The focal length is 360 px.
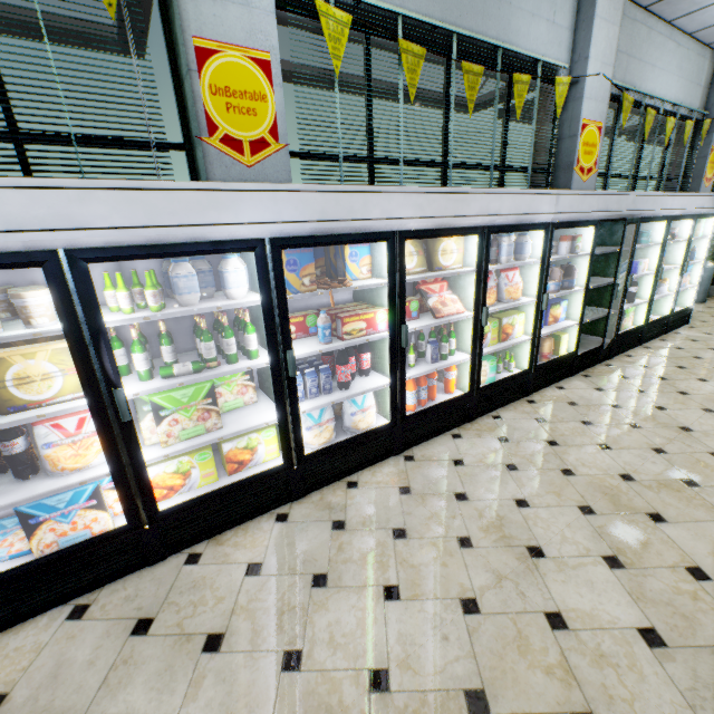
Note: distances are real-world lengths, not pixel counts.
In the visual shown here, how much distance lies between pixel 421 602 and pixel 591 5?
6967 millimetres

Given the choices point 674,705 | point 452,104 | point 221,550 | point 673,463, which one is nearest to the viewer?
point 674,705

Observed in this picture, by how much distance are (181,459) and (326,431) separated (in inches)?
44.0

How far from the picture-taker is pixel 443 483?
296 centimetres

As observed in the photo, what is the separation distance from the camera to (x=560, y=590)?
6.76ft

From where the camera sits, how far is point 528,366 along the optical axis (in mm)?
4211

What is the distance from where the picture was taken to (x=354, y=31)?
3.41 m

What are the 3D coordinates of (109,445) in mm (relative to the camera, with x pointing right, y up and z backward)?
(-1409, -506, -2035)

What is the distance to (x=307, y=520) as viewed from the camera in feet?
8.72

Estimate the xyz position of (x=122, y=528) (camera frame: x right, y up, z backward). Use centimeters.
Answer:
(-144, -105, -219)

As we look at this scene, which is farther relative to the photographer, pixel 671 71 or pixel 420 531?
pixel 671 71

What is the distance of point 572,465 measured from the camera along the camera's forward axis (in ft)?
10.2

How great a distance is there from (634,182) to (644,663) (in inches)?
296

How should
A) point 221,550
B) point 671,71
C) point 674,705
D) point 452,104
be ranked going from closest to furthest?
1. point 674,705
2. point 221,550
3. point 452,104
4. point 671,71

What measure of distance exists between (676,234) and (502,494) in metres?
5.77

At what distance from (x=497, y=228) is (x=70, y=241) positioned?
10.4 feet

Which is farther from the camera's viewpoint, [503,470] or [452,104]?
[452,104]

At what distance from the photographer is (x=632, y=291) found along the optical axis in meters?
5.46

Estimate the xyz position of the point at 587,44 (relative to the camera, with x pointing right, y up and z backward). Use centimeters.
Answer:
(304, 413, -471)

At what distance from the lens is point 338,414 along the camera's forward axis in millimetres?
3432

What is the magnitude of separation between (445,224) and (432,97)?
3932 mm

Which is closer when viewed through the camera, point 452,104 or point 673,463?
point 673,463

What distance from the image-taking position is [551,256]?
421 cm
